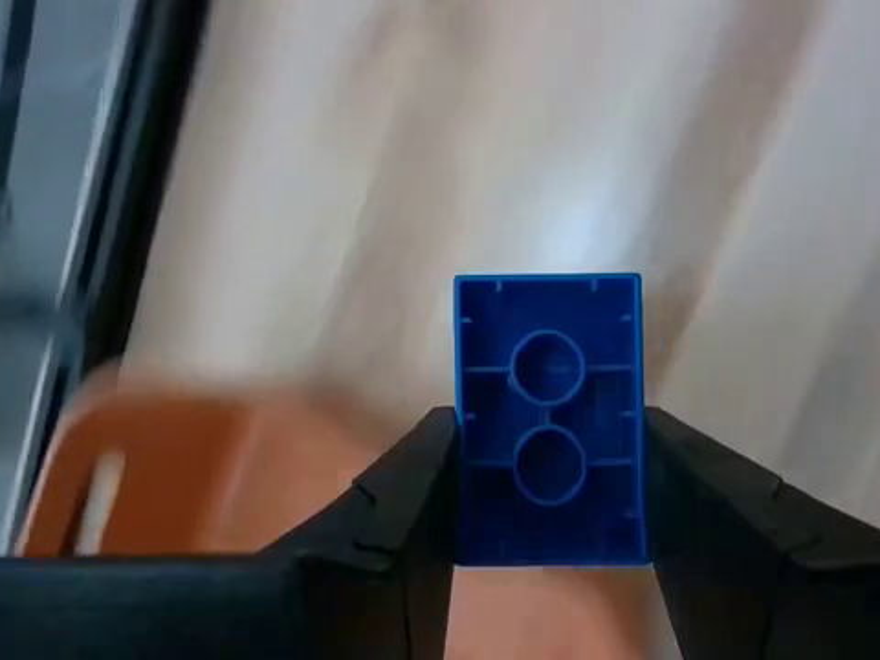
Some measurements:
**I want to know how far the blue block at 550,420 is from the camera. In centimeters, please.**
About 9.9 cm.

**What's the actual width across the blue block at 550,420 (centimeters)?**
About 3.1 cm.

